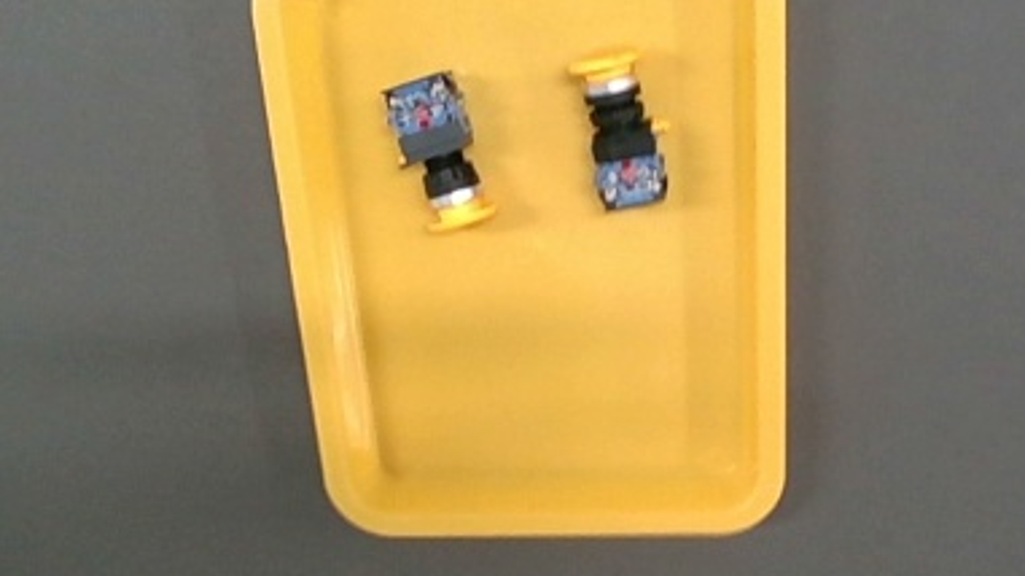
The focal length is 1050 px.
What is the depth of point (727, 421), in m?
0.602
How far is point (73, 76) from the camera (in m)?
0.573
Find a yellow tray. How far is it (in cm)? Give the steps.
Location: (555, 367)
Endpoints: (287, 228), (784, 220)
Size in the image = √((784 - 287)² + (228 - 220)²) = 497 px
Actual size ≈ 26.5 cm
Depth = focal length × actual size / size in the image = 1050 × 26.5 / 497 = 56.0 cm
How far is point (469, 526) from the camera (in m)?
0.611
